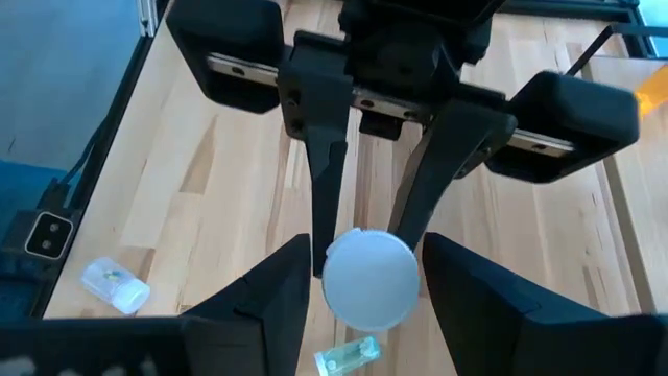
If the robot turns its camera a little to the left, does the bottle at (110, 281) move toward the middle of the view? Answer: yes
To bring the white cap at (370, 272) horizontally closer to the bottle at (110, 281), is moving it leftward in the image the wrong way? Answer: no
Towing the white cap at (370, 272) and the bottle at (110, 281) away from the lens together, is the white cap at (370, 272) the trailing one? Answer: yes
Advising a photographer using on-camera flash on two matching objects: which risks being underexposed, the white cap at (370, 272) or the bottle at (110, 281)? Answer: the bottle
